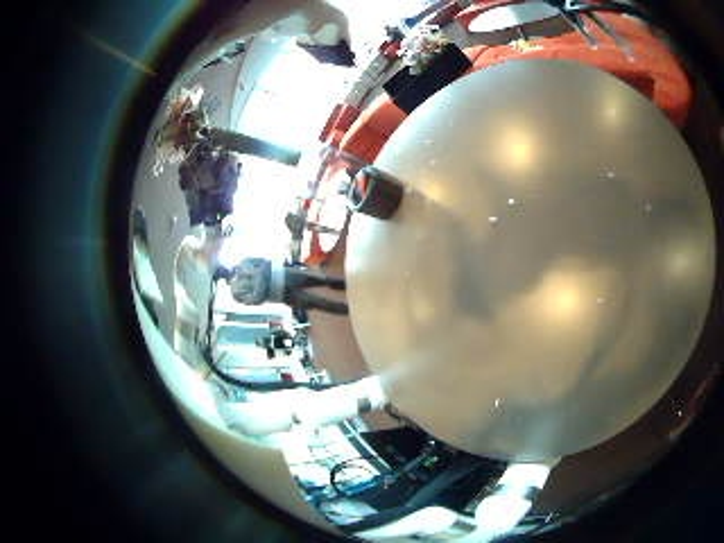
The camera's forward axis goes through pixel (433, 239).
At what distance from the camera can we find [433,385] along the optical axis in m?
0.270

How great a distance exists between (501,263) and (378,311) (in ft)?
1.076

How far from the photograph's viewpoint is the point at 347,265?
548 millimetres

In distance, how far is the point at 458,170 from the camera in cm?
31.8

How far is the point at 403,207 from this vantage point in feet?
1.318

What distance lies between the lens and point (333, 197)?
0.321 meters

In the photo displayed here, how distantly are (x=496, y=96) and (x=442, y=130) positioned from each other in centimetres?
14.8

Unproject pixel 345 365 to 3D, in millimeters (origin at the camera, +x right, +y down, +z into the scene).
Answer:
(-1399, 1966, 2051)

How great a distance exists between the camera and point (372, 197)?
0.357 meters

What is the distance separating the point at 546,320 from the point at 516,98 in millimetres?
392

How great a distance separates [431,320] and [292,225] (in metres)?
5.033

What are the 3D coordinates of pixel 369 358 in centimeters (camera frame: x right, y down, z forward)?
(-18.8, 34.6, 40.9)

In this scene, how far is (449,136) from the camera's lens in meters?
0.347

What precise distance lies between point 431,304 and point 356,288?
0.991ft

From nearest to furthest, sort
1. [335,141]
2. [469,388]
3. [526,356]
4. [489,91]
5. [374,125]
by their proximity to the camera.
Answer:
[526,356], [469,388], [489,91], [374,125], [335,141]

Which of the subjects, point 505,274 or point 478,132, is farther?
point 478,132

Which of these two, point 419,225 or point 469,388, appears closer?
point 469,388

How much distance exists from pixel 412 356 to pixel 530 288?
10.81 inches

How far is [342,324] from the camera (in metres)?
2.161

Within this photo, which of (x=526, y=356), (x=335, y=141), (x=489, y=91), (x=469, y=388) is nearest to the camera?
(x=526, y=356)

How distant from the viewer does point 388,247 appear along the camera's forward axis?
41.6 cm

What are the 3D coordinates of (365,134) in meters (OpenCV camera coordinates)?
(-0.606, -0.913, 1.269)

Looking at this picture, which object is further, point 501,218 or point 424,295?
point 424,295
